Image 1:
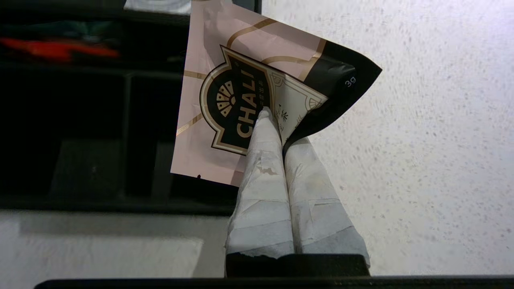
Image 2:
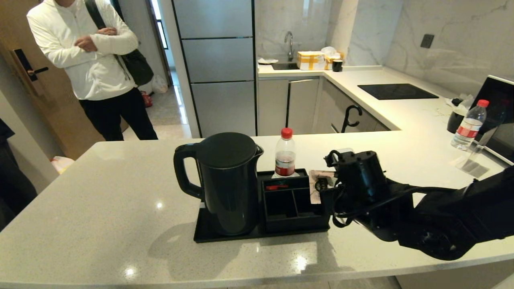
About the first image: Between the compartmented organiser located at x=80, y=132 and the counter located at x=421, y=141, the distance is 0.311 metres.
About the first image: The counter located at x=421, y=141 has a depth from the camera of 0.254 metres.
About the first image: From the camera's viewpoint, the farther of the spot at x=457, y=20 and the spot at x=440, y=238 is the spot at x=457, y=20.
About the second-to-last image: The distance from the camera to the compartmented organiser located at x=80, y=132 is 0.211 metres.
